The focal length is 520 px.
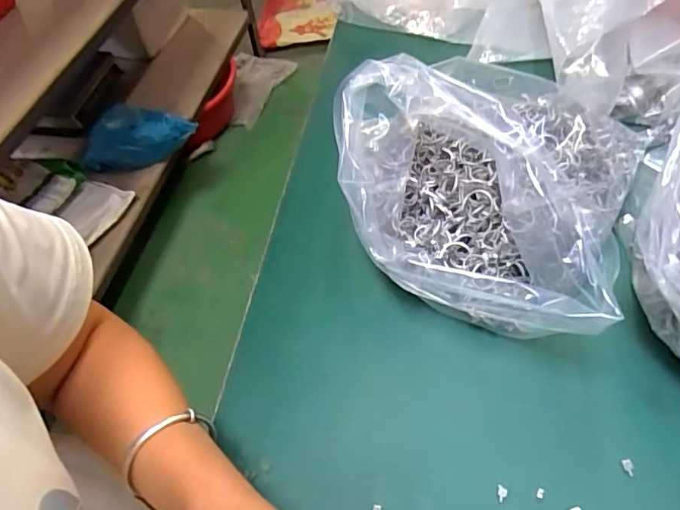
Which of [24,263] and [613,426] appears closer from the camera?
[24,263]

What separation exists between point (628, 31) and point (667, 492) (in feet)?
1.493

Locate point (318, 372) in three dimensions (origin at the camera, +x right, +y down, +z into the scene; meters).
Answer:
(-0.017, 0.092, 0.407)

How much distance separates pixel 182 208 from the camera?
1.499m

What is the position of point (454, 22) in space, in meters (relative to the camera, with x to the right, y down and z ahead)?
(0.149, -0.303, 0.684)

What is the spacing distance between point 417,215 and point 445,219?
0.033m

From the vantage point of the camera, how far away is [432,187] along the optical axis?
0.451m

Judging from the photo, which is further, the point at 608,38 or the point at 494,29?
the point at 494,29

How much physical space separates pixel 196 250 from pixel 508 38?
3.268ft

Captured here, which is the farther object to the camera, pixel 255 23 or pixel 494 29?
pixel 255 23

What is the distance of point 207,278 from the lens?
4.488 ft

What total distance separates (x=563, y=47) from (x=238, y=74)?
156.5 centimetres

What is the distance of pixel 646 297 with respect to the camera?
0.357 m

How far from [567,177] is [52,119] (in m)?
1.447

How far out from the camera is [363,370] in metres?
0.407

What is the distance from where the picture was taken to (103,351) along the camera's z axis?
0.344m

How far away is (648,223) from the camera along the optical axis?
336 mm

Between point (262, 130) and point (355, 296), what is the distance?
1.379 metres

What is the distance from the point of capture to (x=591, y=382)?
38.6cm

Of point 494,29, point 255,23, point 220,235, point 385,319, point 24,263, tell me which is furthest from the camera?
point 255,23

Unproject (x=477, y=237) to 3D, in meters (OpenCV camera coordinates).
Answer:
(0.107, -0.014, 0.412)

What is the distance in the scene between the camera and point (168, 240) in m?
1.424

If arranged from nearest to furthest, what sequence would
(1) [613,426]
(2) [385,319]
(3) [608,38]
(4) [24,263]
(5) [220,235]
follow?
(4) [24,263] < (1) [613,426] < (2) [385,319] < (3) [608,38] < (5) [220,235]
